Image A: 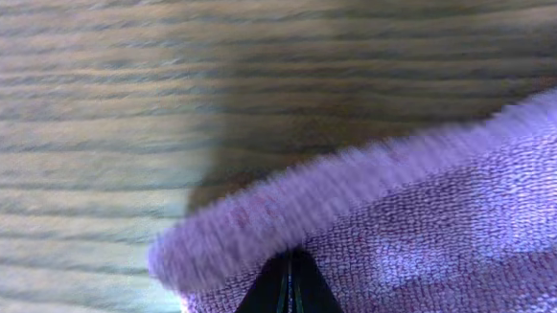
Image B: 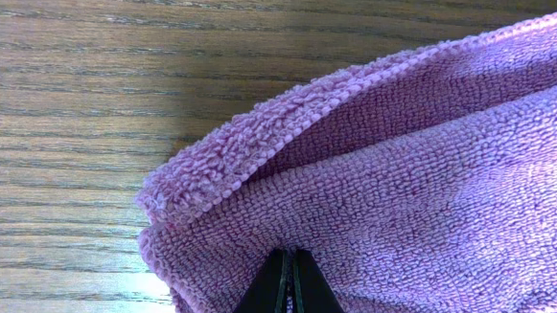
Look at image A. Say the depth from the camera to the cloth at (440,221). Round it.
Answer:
The depth is 9 cm.
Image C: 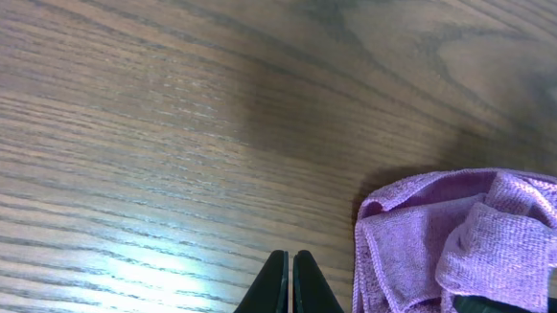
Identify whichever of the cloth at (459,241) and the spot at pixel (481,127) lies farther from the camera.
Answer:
The spot at pixel (481,127), I'd say.
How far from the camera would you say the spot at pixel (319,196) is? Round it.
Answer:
I'd estimate 22 cm.
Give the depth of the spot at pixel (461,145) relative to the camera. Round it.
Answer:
It's about 24 cm away.
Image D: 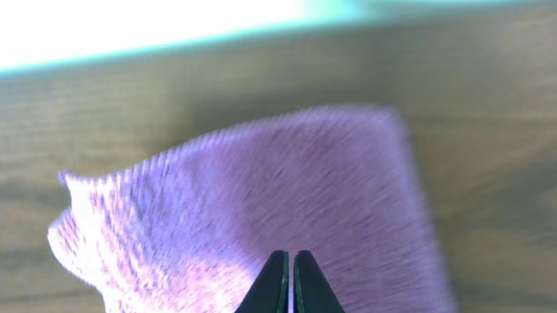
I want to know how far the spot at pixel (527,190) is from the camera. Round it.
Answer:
Its depth is about 14 cm.
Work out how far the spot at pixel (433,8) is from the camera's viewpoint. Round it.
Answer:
Looks like 16 cm.
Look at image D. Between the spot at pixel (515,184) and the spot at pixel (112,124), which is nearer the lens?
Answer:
The spot at pixel (515,184) is nearer.
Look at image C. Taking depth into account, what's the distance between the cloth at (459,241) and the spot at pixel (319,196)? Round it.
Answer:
About 9 cm apart.
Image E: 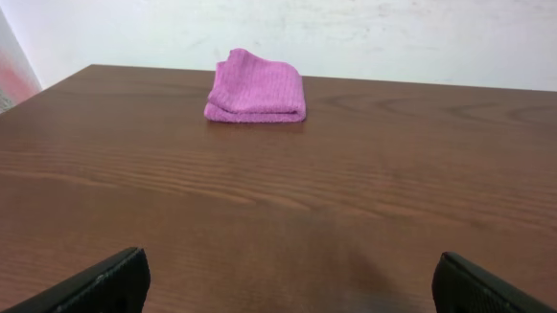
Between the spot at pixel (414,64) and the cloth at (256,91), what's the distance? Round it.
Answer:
Around 32 cm.
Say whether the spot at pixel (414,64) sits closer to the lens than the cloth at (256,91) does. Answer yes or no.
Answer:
no
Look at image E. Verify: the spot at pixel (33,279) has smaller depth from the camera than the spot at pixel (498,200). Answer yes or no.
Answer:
yes
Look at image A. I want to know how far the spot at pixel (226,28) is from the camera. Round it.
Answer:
It's roughly 9 cm from the lens.
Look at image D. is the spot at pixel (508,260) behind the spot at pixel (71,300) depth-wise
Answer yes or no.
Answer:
no
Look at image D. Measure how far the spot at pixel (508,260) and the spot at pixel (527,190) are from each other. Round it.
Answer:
Just about 3 cm.
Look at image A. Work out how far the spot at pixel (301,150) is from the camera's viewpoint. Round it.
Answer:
Looks like 9 cm.
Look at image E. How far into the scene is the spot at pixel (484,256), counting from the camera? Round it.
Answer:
It's 27 cm away.
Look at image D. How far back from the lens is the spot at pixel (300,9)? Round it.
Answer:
Roughly 18 cm from the viewpoint.
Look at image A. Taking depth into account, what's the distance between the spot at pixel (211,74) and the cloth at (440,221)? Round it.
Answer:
About 8 cm apart.
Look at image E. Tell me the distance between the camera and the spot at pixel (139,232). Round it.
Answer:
Looks like 31 cm.
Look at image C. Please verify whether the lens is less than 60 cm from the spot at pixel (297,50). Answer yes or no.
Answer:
yes
